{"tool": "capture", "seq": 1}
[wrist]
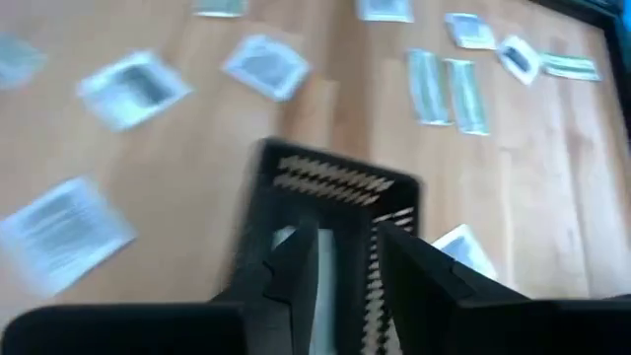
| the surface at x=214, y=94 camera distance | 25.4 centimetres |
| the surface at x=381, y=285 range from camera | 21.9 centimetres |
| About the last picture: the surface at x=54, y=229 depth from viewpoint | 19.7 centimetres |
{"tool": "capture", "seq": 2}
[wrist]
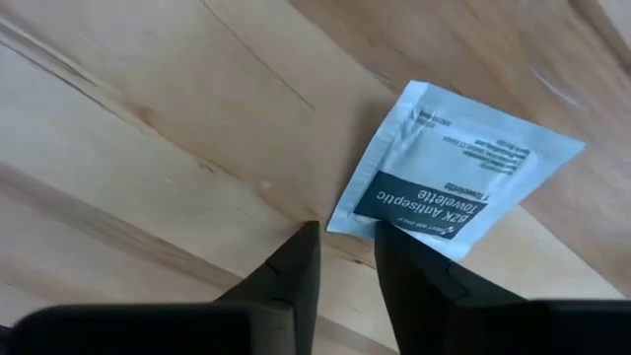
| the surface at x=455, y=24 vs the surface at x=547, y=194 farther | the surface at x=547, y=194 |
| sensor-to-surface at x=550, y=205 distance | 10.6 centimetres |
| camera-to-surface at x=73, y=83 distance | 8.1 centimetres |
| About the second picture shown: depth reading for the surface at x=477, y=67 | 8.1 centimetres |
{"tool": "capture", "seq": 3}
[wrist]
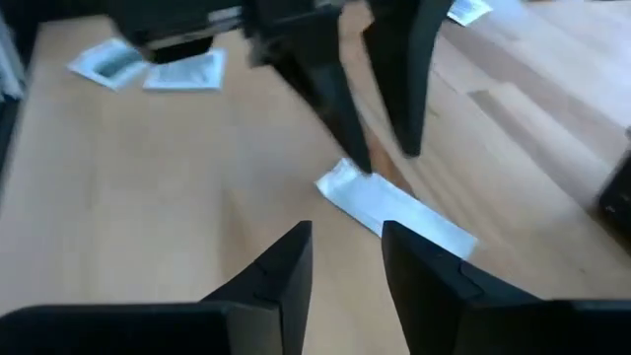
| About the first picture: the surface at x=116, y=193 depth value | 21.3 centimetres |
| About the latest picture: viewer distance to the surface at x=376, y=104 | 23.6 centimetres |
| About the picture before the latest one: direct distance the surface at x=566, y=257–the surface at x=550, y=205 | 3.0 centimetres |
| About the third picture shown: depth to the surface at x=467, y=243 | 17.1 centimetres |
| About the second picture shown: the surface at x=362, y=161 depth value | 9.5 centimetres |
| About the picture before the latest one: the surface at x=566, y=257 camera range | 12.0 centimetres |
